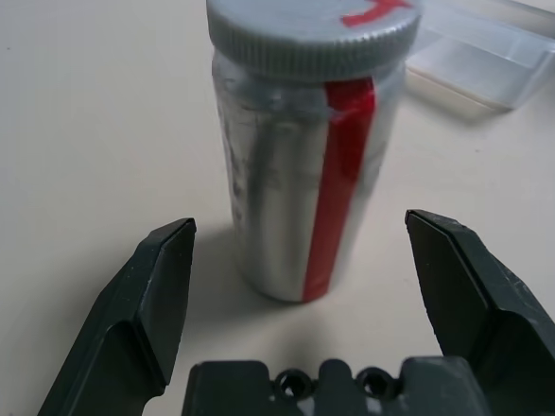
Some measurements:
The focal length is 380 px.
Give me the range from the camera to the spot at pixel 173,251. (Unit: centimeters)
Roughly 10.4 cm.
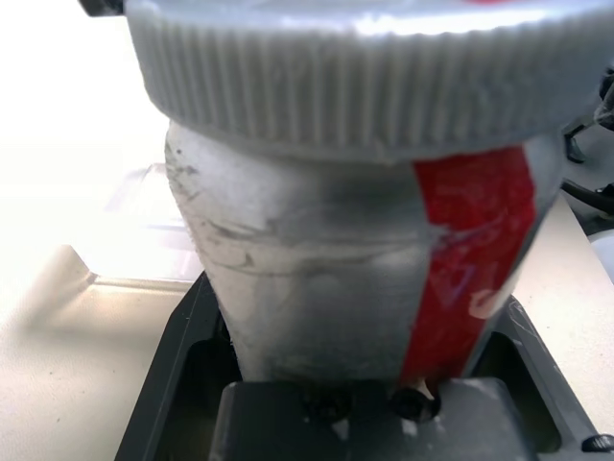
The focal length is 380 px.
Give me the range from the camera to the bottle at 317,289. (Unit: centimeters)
Roughly 5.7 cm.
